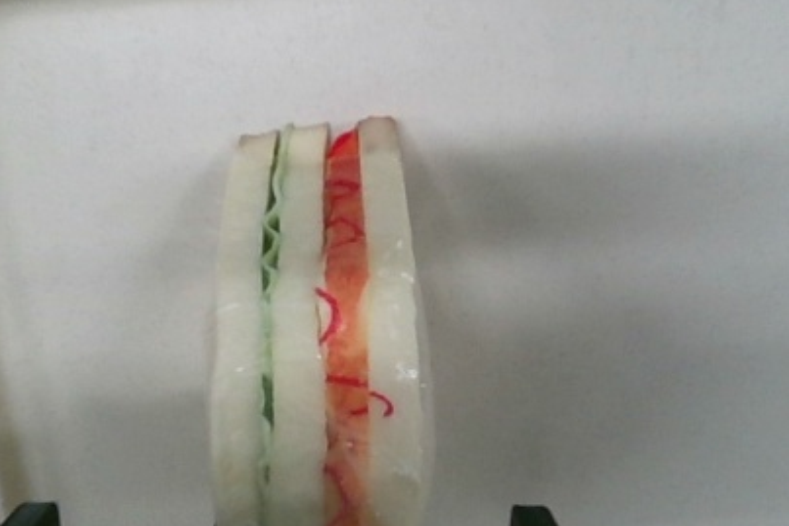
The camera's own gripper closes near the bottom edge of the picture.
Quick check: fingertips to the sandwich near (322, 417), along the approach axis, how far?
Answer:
8 mm.
